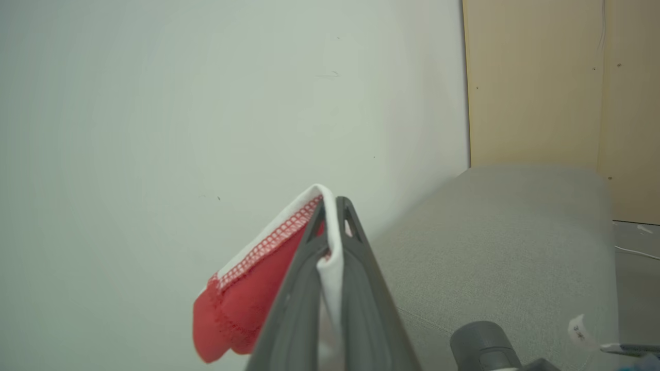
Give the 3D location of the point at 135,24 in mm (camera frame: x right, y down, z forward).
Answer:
(-369, -322, 437)

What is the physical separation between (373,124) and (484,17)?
747mm

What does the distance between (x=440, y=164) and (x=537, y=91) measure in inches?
21.19

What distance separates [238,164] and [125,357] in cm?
46.4

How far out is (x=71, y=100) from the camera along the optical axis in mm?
390

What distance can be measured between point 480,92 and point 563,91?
0.358m

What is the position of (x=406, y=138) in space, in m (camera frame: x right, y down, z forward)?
(0.330, -0.258, 1.102)

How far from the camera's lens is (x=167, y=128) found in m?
0.496

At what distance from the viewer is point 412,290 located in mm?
543

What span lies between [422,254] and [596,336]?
357 millimetres

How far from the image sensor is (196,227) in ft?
1.797

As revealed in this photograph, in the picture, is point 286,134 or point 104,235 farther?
point 286,134

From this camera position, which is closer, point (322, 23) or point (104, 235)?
point (104, 235)

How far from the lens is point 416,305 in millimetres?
503

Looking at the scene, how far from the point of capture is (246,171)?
0.621m

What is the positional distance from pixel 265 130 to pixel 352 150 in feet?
1.112

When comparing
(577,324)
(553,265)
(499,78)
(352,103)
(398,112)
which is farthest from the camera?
(499,78)

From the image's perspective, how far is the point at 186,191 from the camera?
1.741 feet

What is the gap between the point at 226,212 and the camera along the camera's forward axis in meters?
0.592

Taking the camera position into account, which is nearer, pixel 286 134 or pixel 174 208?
pixel 174 208

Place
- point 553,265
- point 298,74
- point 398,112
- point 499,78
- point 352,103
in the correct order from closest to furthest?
1. point 553,265
2. point 298,74
3. point 352,103
4. point 398,112
5. point 499,78

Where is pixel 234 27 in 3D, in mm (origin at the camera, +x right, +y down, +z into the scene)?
(-227, -395, 563)

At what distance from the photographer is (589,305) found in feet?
1.469
